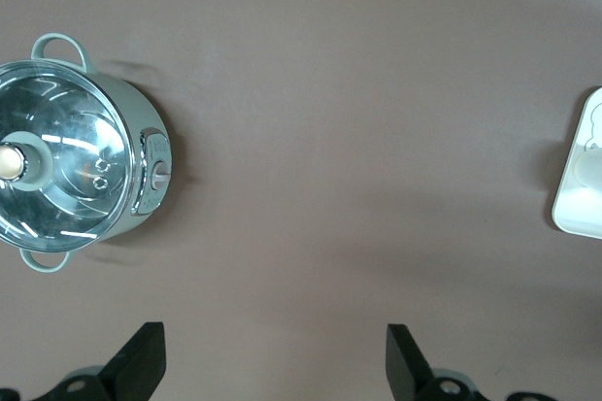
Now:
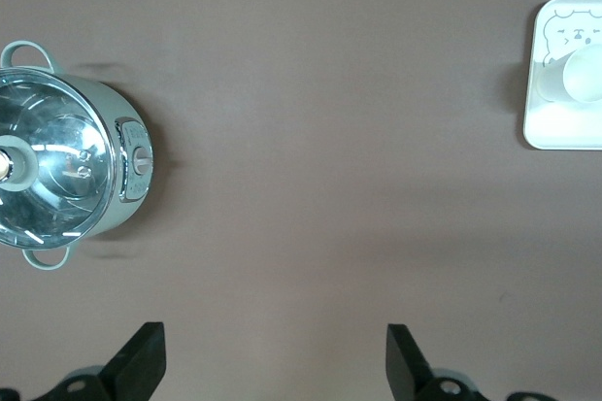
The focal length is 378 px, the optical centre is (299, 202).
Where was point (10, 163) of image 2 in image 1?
[24, 162]
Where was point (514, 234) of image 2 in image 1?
[522, 310]
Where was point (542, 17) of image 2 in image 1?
[592, 101]
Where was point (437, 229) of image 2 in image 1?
[446, 292]
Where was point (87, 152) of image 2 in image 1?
[103, 151]
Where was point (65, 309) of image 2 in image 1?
[51, 304]
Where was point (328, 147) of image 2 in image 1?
[352, 190]
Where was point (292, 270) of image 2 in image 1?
[292, 306]
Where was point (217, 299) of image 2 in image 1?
[210, 322]
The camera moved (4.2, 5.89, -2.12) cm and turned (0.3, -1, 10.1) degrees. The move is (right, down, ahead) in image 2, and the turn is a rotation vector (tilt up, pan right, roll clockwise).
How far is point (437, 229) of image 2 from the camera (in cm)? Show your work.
Match in image 1: (446, 292)
Lens distortion: small
Corrected for the turn = (446, 292) rotated by (-0.3, 1, -10.1) degrees = (468, 267)
Shift in y = 267 - 229 = 38 px
Pixels from centre = 267 - 202 = 65 px
Depth = (focal length * move down - pixels from centre * move ahead) / shift = (378 * 5.89 - 65 * (-2.12)) / 38 = (2226.42 - (-137.8)) / 38 = 2364.22 / 38 = 62.2 cm
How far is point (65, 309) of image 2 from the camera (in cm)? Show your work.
Match in image 1: (51, 304)
Lens distortion: small
Corrected for the turn = (51, 304) rotated by (-0.3, 1, -10.1) degrees = (81, 346)
Shift in y = 346 - 309 = 37 px
Pixels from centre = 346 - 202 = 144 px
Depth = (focal length * move down - pixels from centre * move ahead) / shift = (378 * 5.89 - 144 * (-2.12)) / 37 = (2226.42 - (-305.28)) / 37 = 2531.7 / 37 = 68.4 cm
